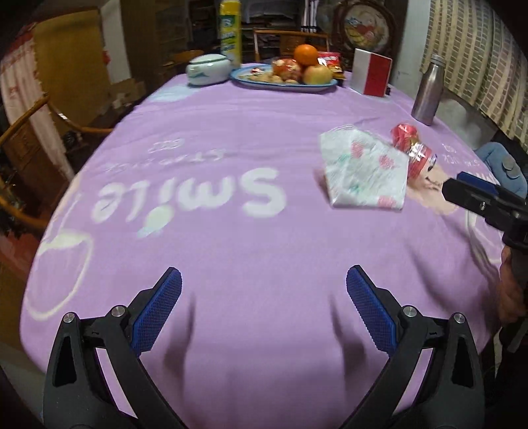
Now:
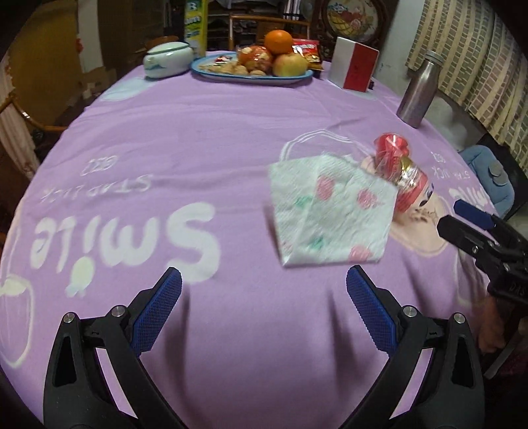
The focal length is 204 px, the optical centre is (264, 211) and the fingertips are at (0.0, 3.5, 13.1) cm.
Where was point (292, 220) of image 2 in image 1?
[337, 170]
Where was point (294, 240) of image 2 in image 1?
[339, 184]
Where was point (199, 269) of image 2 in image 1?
[270, 207]
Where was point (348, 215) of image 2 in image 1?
[374, 171]
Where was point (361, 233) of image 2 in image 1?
[385, 186]
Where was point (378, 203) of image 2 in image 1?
[395, 165]
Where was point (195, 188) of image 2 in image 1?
[259, 158]
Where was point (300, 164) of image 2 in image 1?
[339, 134]
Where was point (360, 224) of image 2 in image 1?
[384, 179]
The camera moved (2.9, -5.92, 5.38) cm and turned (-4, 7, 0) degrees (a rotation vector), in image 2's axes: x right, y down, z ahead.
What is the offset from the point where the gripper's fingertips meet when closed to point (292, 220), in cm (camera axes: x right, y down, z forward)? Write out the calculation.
Match in image 1: (337, 170)
Lens distortion: small
Without the rotation = (337, 170) rotated by (4, -7, 0) degrees = (311, 157)
Disparity in y = 157 - 220 = -63 px
Pixels from centre = 157 - 211 = -54 px
Depth = (focal length · move down - pixels from centre · move ahead) / disparity = (204 · (-5.92) - (-54) · 5.38) / (-63) = (-1207.68 - (-290.52)) / (-63) = -917.16 / (-63) = 14.6 cm
Right of the camera = (x - centre x) · depth / focal length = (292 - 264) · 14.6 / 204 = 2.0 cm
Down from the camera = (y - centre y) · depth / focal length = (220 - 211) · 14.6 / 204 = 0.6 cm
From the fingertips = (right, down, depth) - fingertips = (2.0, 0.6, 14.6) - (0.0, 3.5, 13.1) = (2.0, -2.9, 1.5) cm
Between the fingers? no
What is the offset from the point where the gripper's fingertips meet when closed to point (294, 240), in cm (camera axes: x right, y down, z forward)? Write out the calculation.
Match in image 1: (339, 184)
Lens distortion: small
Without the rotation = (339, 184) rotated by (4, -7, 0) degrees = (312, 171)
Disparity in y = 171 - 240 = -69 px
Pixels from centre = 171 - 211 = -40 px
Depth = (focal length · move down - pixels from centre · move ahead) / disparity = (204 · (-5.92) - (-40) · 5.38) / (-69) = (-1207.68 - (-215.2)) / (-69) = -992.48 / (-69) = 14.4 cm
Right of the camera = (x - centre x) · depth / focal length = (294 - 264) · 14.4 / 204 = 2.1 cm
Down from the camera = (y - centre y) · depth / focal length = (240 - 211) · 14.4 / 204 = 2.0 cm
From the fingertips = (right, down, depth) - fingertips = (2.1, 2.0, 14.4) - (0.0, 3.5, 13.1) = (2.1, -1.5, 1.3) cm
Between the fingers? no
